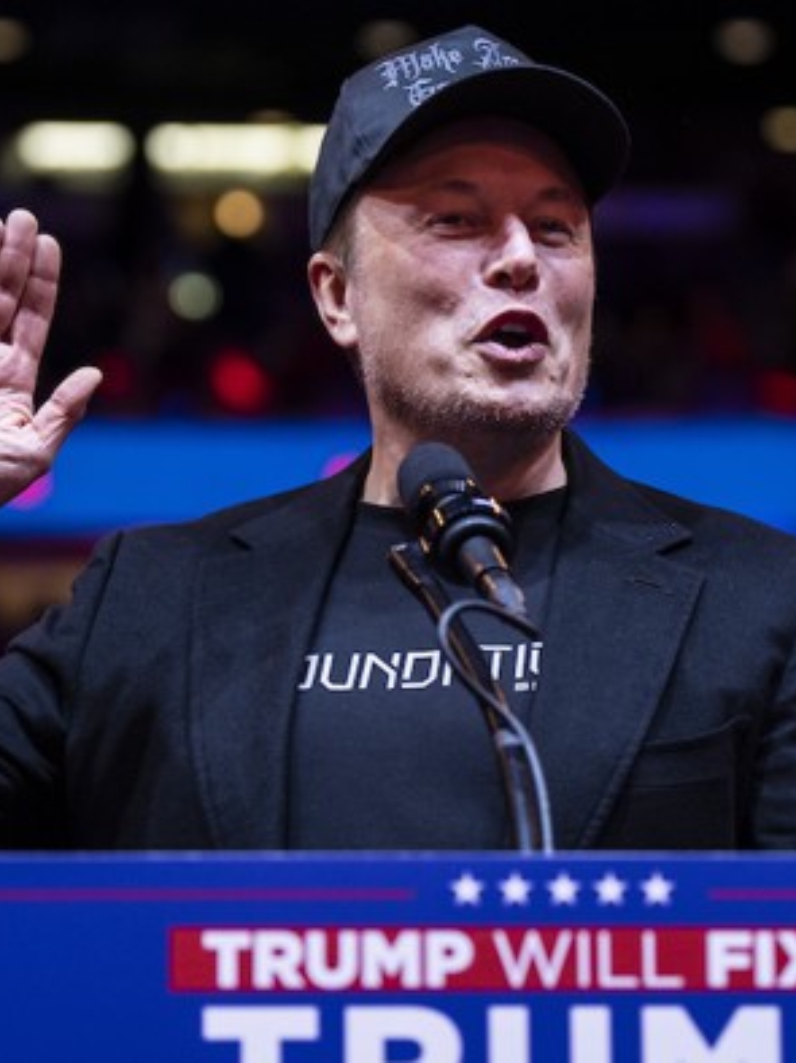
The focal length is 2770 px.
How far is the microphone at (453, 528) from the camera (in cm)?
185.5
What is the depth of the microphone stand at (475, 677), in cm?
164.8
